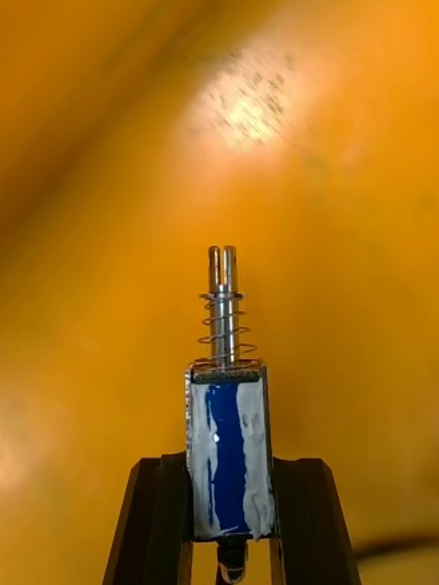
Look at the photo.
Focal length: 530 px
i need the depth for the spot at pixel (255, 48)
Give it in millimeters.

about 119 millimeters

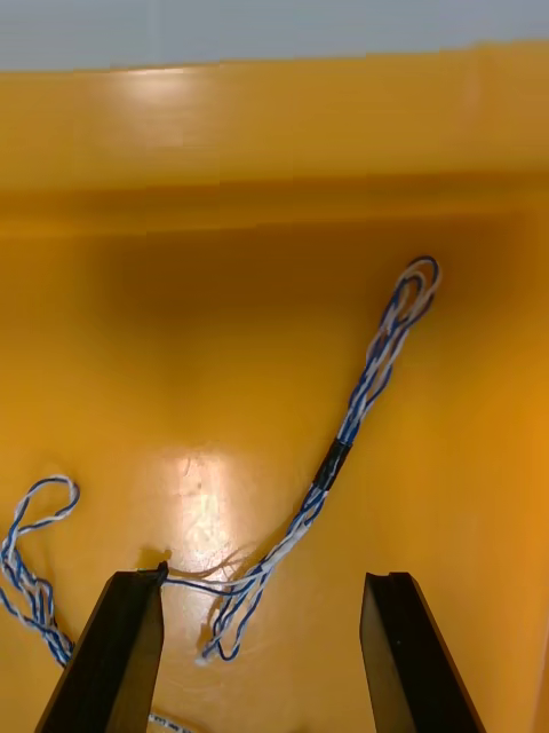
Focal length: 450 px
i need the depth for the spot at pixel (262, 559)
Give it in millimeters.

about 155 millimeters

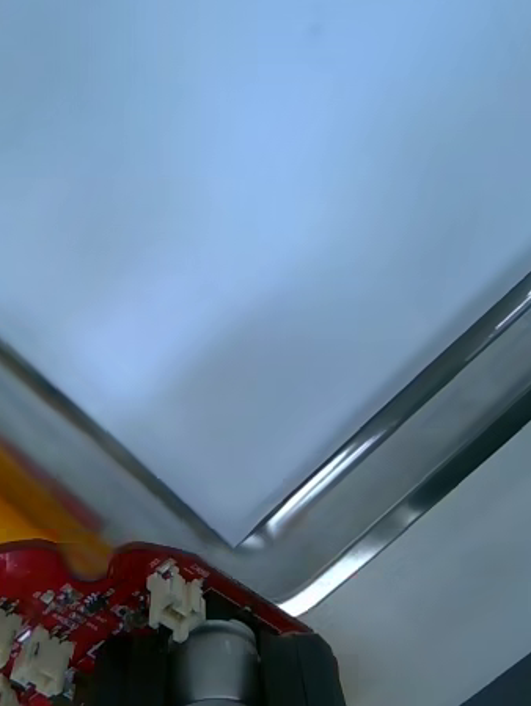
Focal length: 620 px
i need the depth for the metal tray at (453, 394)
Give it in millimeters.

about 223 millimeters

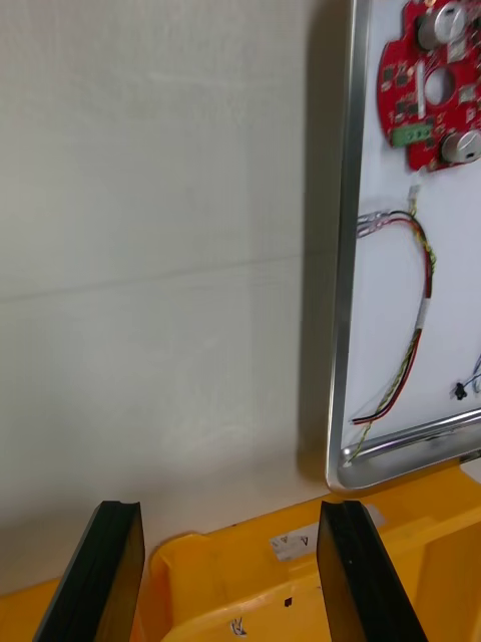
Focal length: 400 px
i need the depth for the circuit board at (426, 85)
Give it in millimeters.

about 219 millimeters

